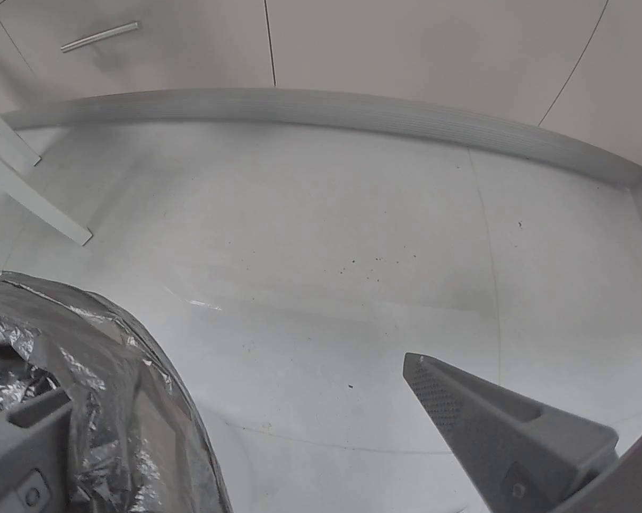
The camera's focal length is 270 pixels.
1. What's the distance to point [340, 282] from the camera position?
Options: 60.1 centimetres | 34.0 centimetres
34.0 centimetres
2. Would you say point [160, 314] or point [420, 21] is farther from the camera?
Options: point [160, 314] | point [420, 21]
point [160, 314]
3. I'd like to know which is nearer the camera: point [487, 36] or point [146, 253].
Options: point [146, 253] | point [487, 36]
point [487, 36]
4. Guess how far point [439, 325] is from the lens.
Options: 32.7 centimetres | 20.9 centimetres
32.7 centimetres
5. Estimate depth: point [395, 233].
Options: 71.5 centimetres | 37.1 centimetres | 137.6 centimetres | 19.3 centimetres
37.1 centimetres
